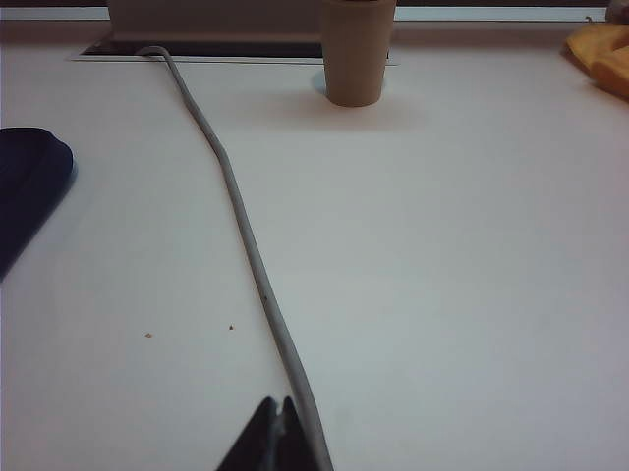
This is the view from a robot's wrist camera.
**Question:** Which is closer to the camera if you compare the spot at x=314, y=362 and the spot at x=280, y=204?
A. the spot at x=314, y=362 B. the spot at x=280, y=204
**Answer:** A. the spot at x=314, y=362

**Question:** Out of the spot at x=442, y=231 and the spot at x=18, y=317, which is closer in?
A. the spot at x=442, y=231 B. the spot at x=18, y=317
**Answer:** B. the spot at x=18, y=317

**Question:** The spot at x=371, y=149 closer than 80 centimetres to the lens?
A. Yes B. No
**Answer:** A. Yes

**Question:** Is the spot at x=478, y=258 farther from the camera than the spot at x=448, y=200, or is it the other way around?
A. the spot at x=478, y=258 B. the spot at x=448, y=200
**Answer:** B. the spot at x=448, y=200

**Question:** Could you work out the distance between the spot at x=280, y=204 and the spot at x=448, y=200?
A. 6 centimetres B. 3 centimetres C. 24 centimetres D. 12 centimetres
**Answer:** D. 12 centimetres

